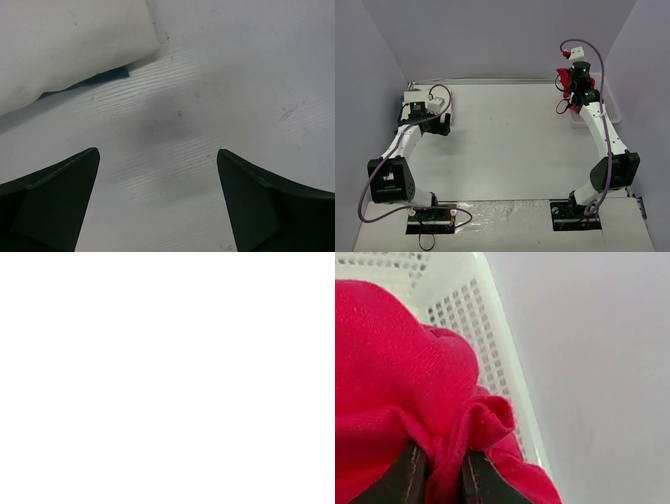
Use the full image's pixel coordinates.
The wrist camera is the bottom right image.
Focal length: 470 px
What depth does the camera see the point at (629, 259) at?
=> 412 mm
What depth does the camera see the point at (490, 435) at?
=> 126 mm
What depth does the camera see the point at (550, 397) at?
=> 490 mm
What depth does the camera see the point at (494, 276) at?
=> 539 mm
